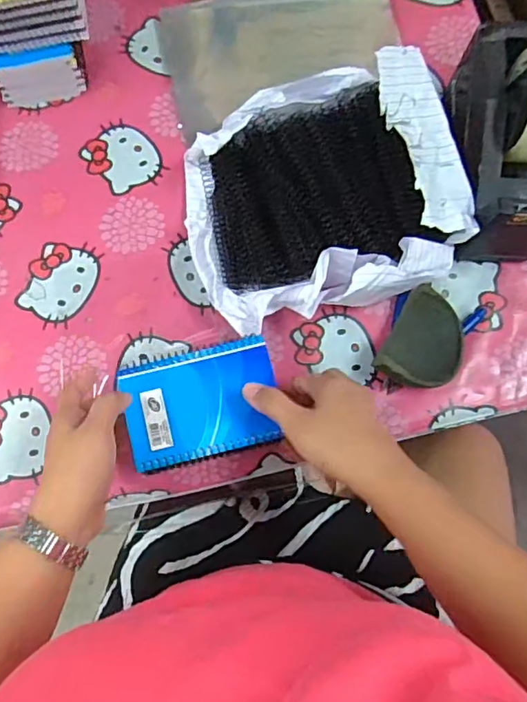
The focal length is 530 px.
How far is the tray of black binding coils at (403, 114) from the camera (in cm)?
50.4
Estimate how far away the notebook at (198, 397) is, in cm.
45.7
